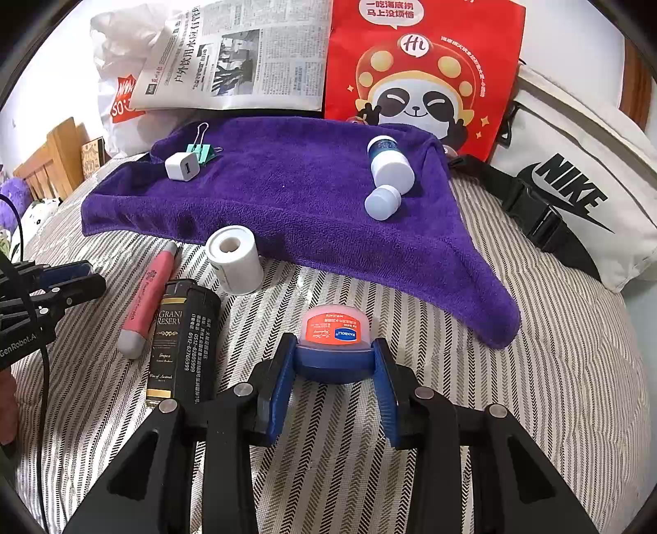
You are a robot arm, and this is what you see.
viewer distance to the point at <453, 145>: 26 centimetres
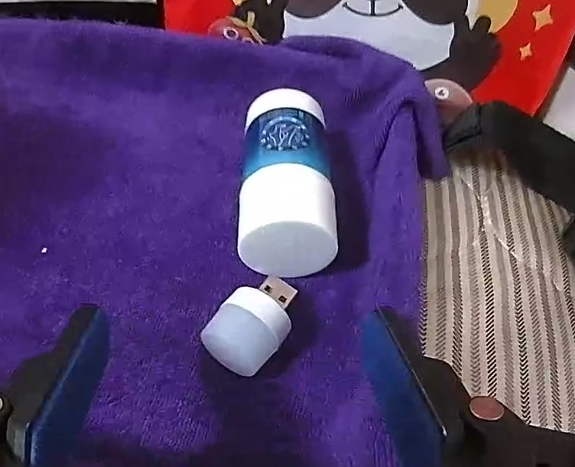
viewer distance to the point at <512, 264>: 20 centimetres
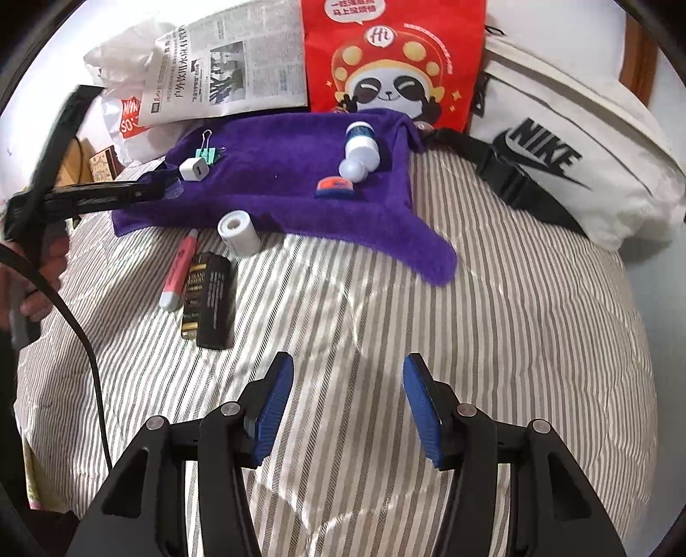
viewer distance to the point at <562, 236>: 23 centimetres
